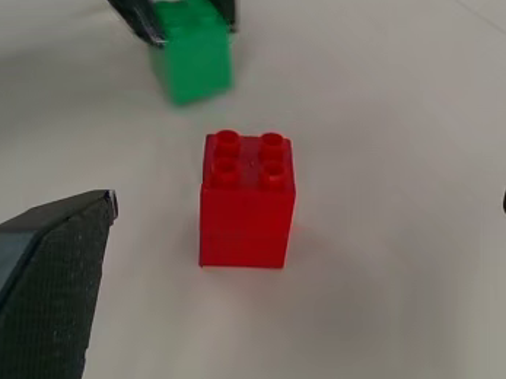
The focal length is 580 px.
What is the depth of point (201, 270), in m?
0.204
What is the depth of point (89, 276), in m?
0.089
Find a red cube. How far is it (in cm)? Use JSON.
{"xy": [248, 196], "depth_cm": 18.8}
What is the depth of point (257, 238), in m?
0.199
